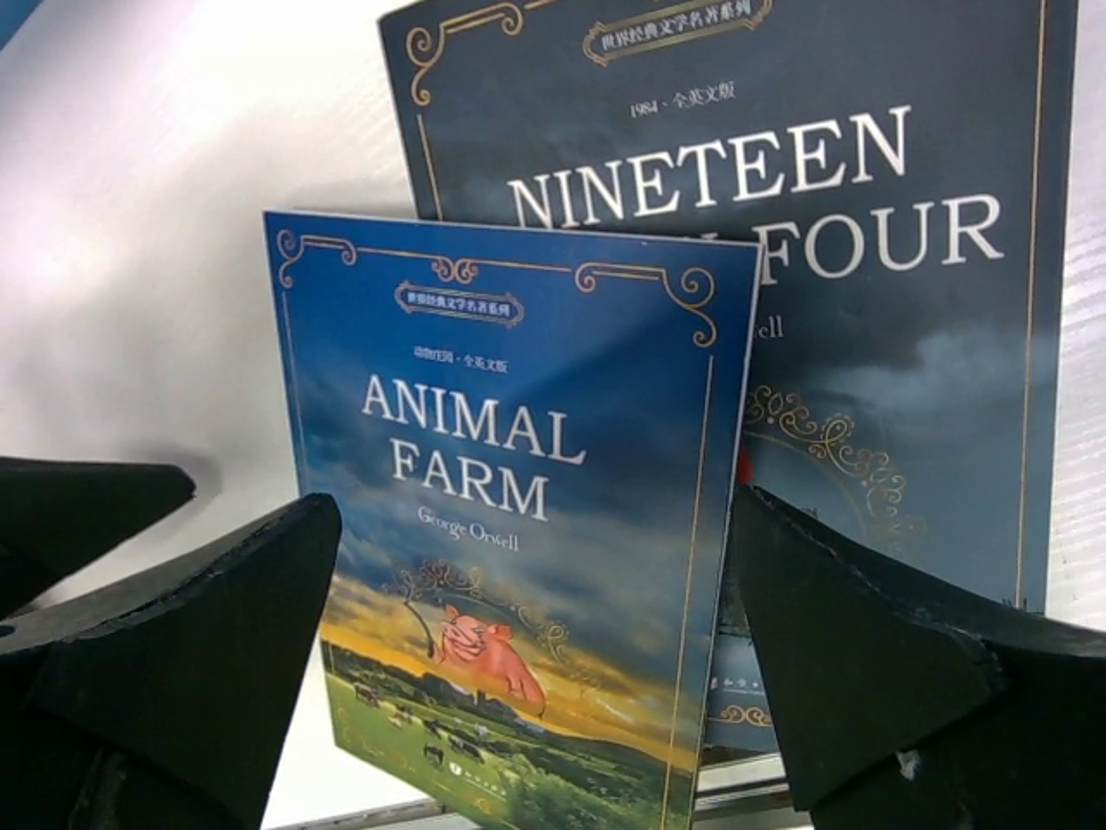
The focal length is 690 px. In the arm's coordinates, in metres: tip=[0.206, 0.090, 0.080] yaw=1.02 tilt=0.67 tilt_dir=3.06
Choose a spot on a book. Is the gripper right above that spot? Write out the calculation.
Book: at (515, 398)
Going straight down, the gripper lands at: (571, 467)
Offset right in the image ≈ -0.015 m
Offset up in the image ≈ 0.017 m
Image right, in the arm's axes = (cos(yaw), sin(yaw)) = (cos(1.02), sin(1.02)) = (0.523, 0.852)
Image up, in the arm's axes = (-sin(yaw), cos(yaw)) = (-0.852, 0.523)
Move = offset right * image right + offset up * image up = -0.015 * (0.523, 0.852) + 0.017 * (-0.852, 0.523) = (-0.022, -0.004) m
Goal = tip + move = (0.206, 0.090) + (-0.022, -0.004) = (0.184, 0.086) m
Distance to move = sqrt((-0.022)^2 + (-0.004)^2) = 0.022 m
Lined up (within 0.02 m)? 0.022 >= 0.02, so no
